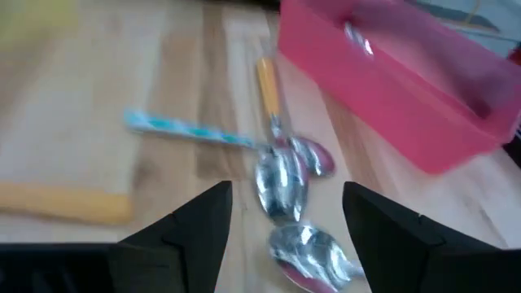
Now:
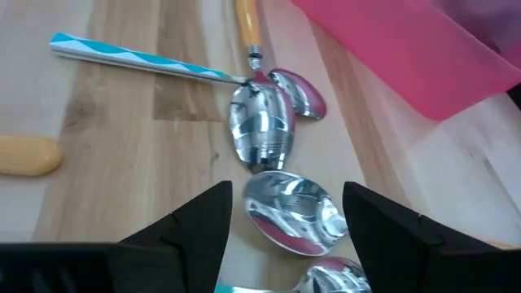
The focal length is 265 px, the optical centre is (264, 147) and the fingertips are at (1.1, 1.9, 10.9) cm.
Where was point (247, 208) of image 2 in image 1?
[273, 255]
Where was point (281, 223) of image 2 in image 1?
[300, 268]
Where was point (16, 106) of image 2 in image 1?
[98, 168]
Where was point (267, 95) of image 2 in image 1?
[285, 158]
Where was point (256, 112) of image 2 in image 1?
[276, 170]
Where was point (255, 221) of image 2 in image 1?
[279, 266]
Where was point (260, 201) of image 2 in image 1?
[284, 250]
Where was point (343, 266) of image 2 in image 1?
out of view
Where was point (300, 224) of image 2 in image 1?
[314, 268]
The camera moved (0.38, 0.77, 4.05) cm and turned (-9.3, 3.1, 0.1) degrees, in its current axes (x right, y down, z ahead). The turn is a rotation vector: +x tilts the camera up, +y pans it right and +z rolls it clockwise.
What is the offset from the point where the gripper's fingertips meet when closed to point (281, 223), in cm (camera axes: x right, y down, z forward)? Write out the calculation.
Match in image 1: (300, 268)
Lens distortion: small
Corrected for the turn = (300, 268) rotated by (9.3, -3.1, -0.1) degrees = (284, 219)
Shift in y = 219 - 223 = -4 px, too small to triangulate
Depth: about 12.3 cm
Right of the camera = (x - centre x) * depth / focal length = (281 - 264) * 12.3 / 265 = 0.8 cm
Down from the camera = (y - centre y) * depth / focal length = (223 - 147) * 12.3 / 265 = 3.5 cm
Offset = (right, down, depth) - fingertips = (0.8, 3.5, 12.3) - (1.1, 1.9, 10.9) = (-0.3, 1.6, 1.4) cm
Between the fingers? no
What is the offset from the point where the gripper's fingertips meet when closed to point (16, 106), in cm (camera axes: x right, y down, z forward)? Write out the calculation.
Match in image 1: (98, 168)
Lens distortion: small
Corrected for the turn = (98, 168) rotated by (9.3, -3.1, -0.1) degrees = (77, 125)
Shift in x = 77 - 16 = 61 px
Pixels from centre = 77 - 264 = -187 px
Depth = (focal length * move right - pixels from centre * move ahead) / shift = (265 * 0.38 - (-187) * 4.05) / 61 = (100.7 - (-757.35)) / 61 = 858.05 / 61 = 14.1 cm
Right of the camera: about -13.4 cm
Down from the camera: about -2.2 cm
Offset = (right, down, depth) - fingertips = (-13.4, -2.2, 14.1) - (1.1, 1.9, 10.9) = (-14.5, -4.1, 3.2) cm
Between the fingers? no
